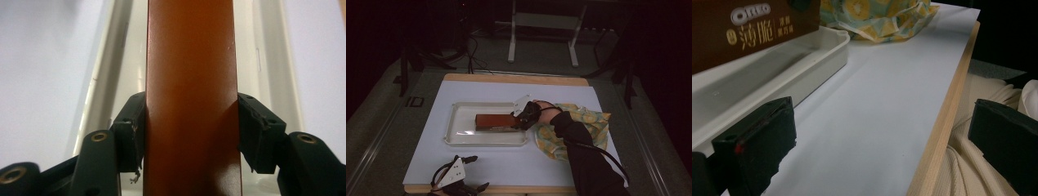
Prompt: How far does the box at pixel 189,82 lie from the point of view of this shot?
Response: 8.1 cm.

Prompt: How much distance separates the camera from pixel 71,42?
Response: 18.9 cm.

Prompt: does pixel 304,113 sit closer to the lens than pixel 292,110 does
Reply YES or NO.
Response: NO.

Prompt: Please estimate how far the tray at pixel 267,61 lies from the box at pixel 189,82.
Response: 18.9 cm.

